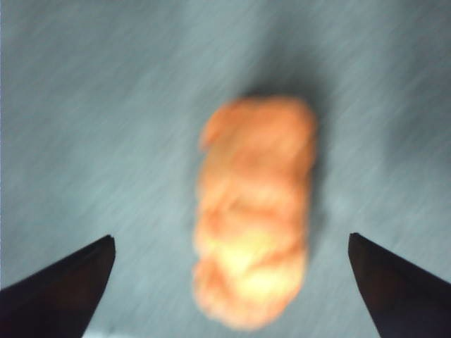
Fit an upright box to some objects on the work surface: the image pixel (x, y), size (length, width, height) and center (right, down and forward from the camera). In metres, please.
1. orange plush toy: [250, 236], [0.140, 0.068, 0.048], [0.008, 0.033, 0.166] m

